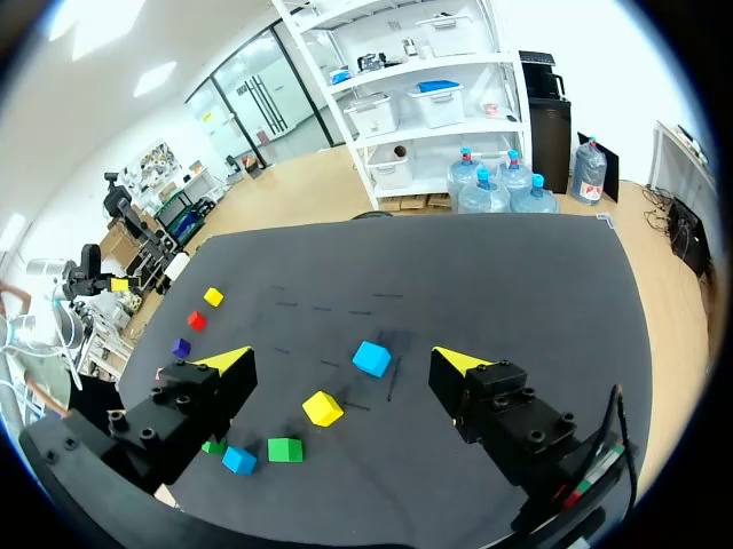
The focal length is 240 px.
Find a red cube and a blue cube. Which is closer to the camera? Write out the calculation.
Red cube: pixel (197, 320), depth ≈ 44.8 cm
Blue cube: pixel (372, 359), depth ≈ 25.6 cm
Comparison: 25.6 < 44.8
Closer to the camera: blue cube
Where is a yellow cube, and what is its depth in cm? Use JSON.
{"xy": [322, 408], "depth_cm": 23.4}
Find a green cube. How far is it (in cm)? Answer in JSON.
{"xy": [283, 451], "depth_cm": 20.7}
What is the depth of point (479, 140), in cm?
132.2
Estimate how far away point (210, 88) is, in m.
2.811
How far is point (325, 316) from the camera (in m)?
0.363
